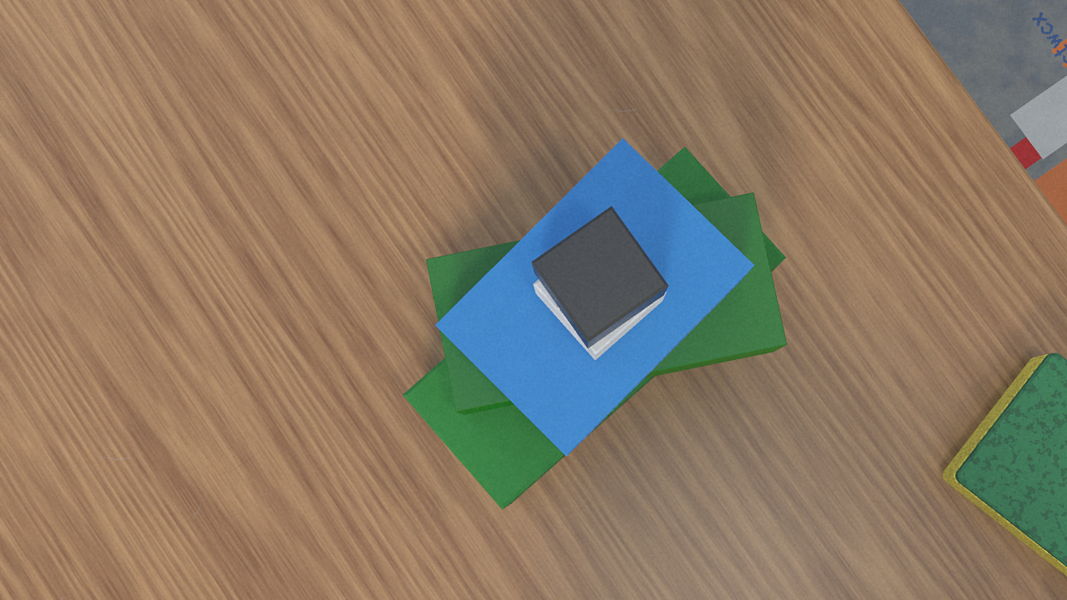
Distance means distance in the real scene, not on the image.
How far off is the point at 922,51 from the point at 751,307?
0.194m

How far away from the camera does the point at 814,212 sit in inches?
26.72

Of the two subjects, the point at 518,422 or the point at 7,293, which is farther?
the point at 7,293

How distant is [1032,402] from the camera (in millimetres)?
637

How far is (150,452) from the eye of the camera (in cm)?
67.8

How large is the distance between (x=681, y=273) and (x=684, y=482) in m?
0.181

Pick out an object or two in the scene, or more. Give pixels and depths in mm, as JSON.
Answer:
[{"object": "block", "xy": [546, 347], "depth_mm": 511}]

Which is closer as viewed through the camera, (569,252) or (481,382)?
(569,252)

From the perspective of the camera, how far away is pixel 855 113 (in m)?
0.683

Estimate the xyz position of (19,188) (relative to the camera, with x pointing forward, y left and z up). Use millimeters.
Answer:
(692, 232, 50)

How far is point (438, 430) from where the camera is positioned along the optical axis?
59.9 cm

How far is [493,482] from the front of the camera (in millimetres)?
596

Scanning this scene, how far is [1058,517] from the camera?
0.632m

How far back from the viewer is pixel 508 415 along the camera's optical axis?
59.8cm

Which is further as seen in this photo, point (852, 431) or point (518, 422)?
point (852, 431)

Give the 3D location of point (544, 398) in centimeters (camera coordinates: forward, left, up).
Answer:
(50.9, -0.4, -3.3)

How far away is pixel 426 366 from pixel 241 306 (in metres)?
0.087

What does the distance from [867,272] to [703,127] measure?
9.7 cm
